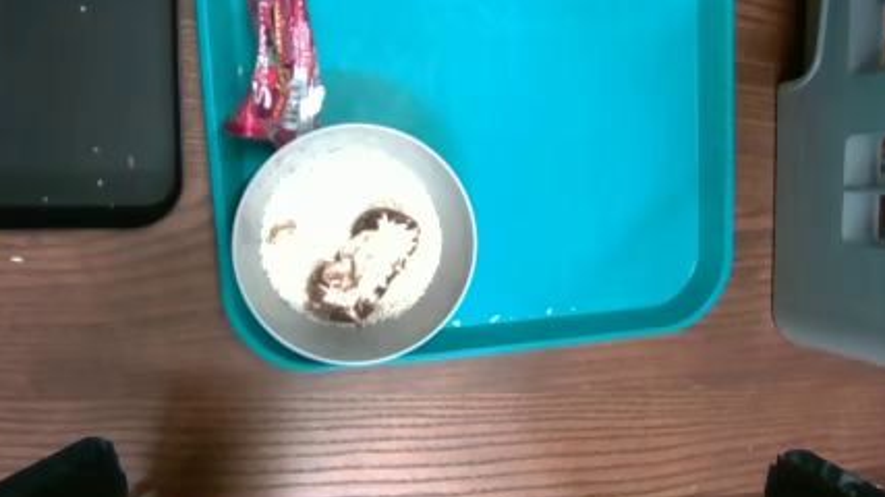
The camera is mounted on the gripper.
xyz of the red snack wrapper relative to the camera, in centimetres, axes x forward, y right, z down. (32.8, -8.3, -6.1)
